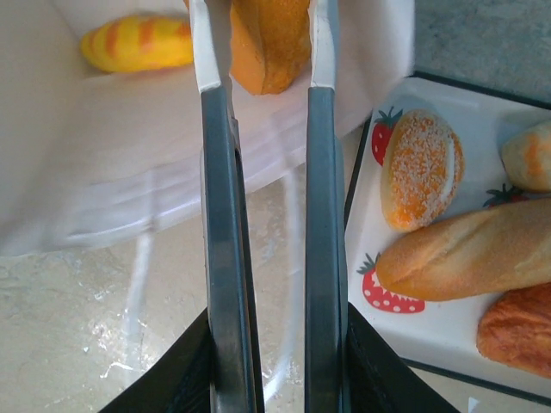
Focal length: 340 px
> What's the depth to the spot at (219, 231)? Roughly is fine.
84 mm
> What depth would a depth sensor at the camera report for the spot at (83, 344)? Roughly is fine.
307 mm
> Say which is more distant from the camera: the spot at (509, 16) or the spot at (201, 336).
the spot at (509, 16)
